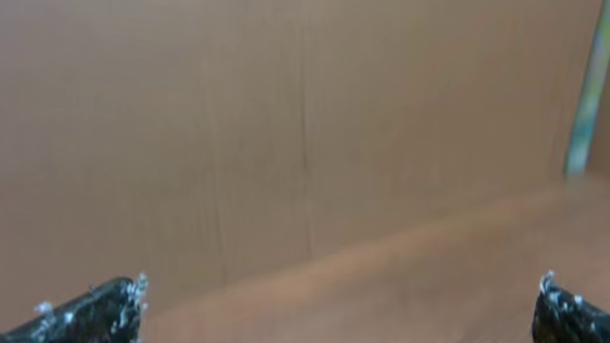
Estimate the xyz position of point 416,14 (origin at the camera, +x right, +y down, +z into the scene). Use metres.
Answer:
(0.178, -0.251, 0.631)

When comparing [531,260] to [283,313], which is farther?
[531,260]

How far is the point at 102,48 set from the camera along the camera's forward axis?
19.28 inches

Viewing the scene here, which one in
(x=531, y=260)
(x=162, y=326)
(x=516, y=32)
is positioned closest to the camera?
(x=162, y=326)

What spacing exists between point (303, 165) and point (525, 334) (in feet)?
1.291

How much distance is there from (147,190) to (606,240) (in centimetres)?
77.7

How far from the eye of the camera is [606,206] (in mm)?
797

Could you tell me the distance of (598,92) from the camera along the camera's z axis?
888 millimetres

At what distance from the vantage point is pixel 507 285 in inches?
24.13

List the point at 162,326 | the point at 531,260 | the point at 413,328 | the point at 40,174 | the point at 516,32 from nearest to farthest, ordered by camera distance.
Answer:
the point at 40,174 < the point at 413,328 < the point at 162,326 < the point at 531,260 < the point at 516,32

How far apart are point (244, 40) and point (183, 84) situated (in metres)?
0.097

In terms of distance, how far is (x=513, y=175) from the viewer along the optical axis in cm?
86.4

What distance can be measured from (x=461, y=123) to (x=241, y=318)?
0.512 metres

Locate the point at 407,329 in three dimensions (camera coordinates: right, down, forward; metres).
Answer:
(0.140, 0.216, 0.553)

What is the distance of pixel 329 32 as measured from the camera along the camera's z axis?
1.921 feet

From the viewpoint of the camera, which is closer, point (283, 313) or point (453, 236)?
point (283, 313)

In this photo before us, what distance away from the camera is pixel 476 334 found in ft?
1.748

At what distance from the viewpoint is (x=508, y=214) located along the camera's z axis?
0.799 m

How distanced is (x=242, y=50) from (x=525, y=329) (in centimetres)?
53.5

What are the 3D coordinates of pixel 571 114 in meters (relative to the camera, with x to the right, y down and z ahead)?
(0.614, -0.130, 0.881)

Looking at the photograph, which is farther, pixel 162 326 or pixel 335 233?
pixel 335 233

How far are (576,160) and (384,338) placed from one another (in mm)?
744

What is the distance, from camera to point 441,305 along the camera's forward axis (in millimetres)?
586
